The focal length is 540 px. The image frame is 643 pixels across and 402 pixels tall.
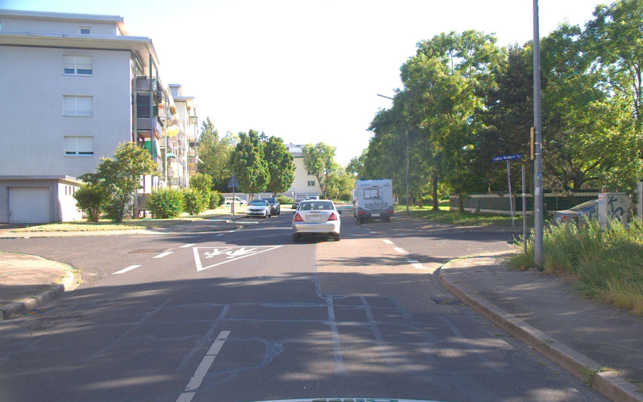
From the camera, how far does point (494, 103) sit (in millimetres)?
29337

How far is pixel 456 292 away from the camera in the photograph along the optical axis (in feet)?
30.9

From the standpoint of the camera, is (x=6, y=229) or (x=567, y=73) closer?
(x=567, y=73)

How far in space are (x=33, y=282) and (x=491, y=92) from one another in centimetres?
2402

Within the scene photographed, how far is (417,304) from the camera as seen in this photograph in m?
8.34

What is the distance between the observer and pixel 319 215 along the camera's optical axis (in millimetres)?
17920

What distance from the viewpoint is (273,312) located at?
750 cm

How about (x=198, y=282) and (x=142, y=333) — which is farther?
(x=198, y=282)

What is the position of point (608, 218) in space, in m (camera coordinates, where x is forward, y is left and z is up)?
(14.62, -7.61, -0.54)

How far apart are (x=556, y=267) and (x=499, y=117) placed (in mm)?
17310

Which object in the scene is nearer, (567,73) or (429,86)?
(567,73)

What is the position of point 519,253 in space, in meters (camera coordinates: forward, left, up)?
(12.10, -4.30, -1.19)

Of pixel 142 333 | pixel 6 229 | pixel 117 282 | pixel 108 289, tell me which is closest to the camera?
pixel 142 333

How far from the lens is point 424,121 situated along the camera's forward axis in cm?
3720

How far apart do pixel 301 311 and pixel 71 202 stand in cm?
3239

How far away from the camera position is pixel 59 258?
15.7m

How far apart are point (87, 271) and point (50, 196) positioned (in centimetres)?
2210

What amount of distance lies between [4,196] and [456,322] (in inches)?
1289

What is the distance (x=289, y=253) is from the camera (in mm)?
15270

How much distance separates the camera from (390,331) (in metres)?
6.58

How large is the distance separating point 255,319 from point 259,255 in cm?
792

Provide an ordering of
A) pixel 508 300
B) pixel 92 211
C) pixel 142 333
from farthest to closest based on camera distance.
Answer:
1. pixel 92 211
2. pixel 508 300
3. pixel 142 333

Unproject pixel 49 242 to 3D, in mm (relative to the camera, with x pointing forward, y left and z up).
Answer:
(20711, 10633, -1639)
